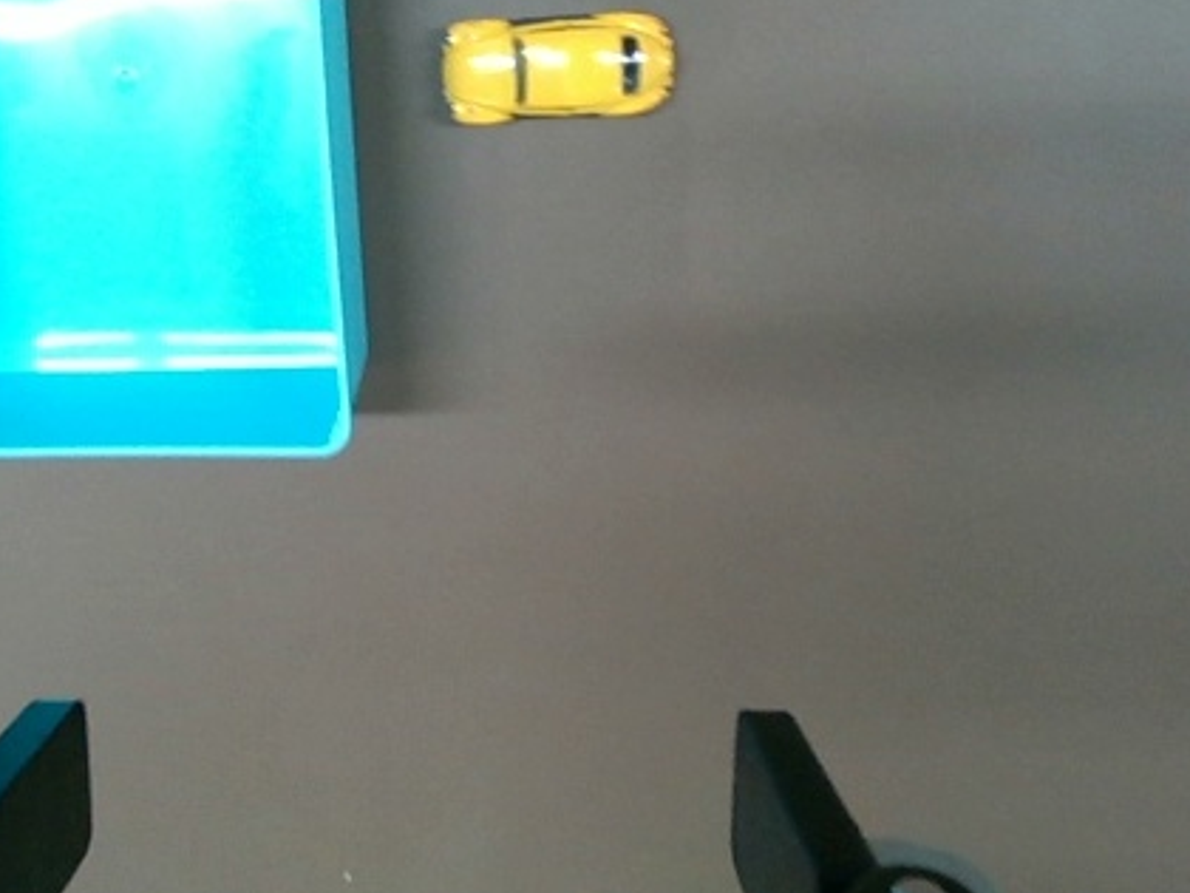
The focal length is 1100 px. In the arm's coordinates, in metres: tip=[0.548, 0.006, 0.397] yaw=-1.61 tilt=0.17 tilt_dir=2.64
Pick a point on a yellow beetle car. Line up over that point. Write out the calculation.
Yellow beetle car: at (559, 63)
Where the gripper would land: (522, 291)
Error right in the picture ≈ 0.019 m
Error up in the picture ≈ 0.110 m
Picture right, in the arm's axes = (cos(yaw), sin(yaw)) = (cos(-1.61), sin(-1.61)) = (-0.039, -0.999)
Picture up, in the arm's axes = (-sin(yaw), cos(yaw)) = (0.999, -0.039)
Move = error right × picture right + error up × picture up = 0.019 × (-0.039, -0.999) + 0.110 × (0.999, -0.039) = (0.109, -0.023) m
Target = tip + move = (0.548, 0.006) + (0.109, -0.023) = (0.657, -0.017) m
Distance to move = √(0.109² + (-0.023)²) = 0.111 m
Lined up already (within 0.02 m)? 0.111 ≥ 0.02, so no
